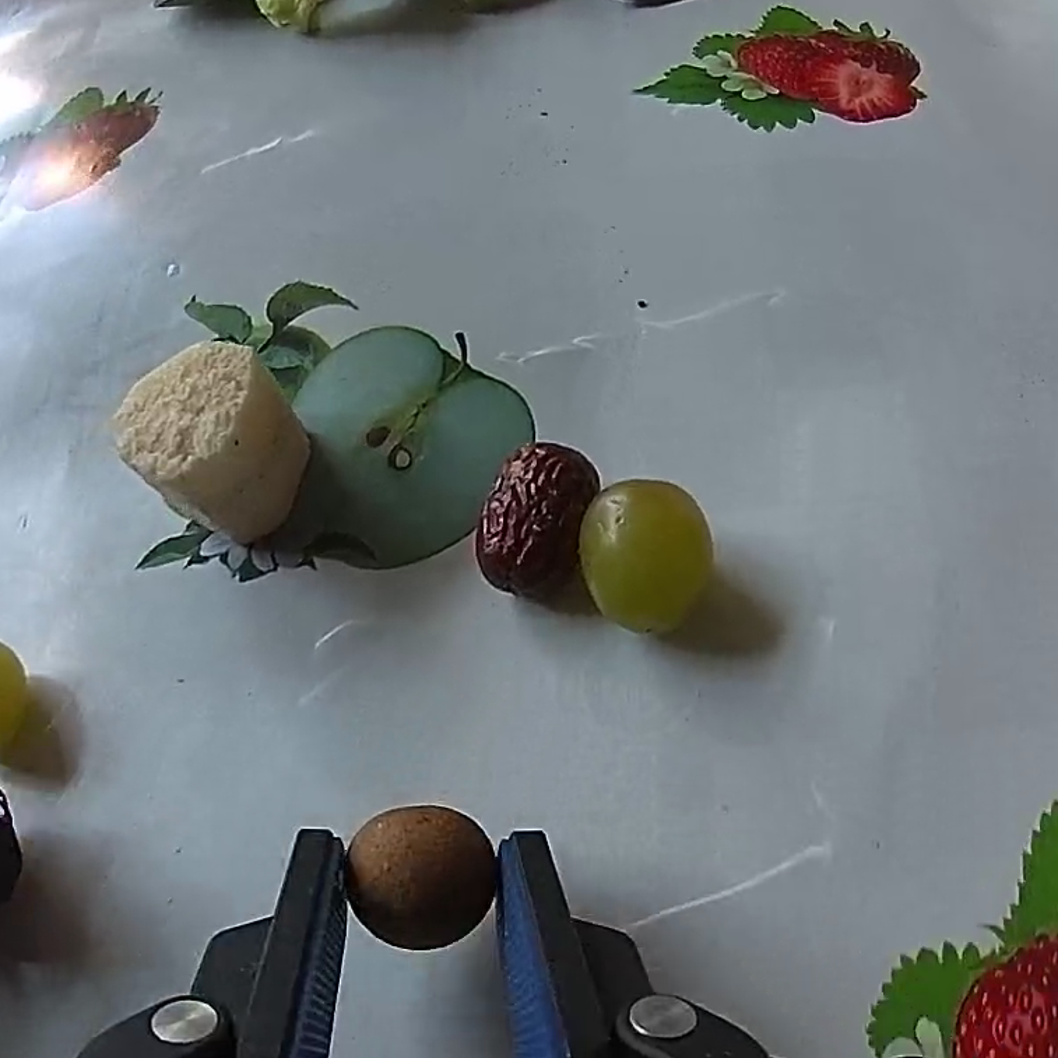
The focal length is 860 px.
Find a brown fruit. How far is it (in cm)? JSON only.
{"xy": [418, 877], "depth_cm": 10.8}
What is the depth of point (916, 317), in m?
0.160
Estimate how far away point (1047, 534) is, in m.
0.132
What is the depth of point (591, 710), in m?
0.146
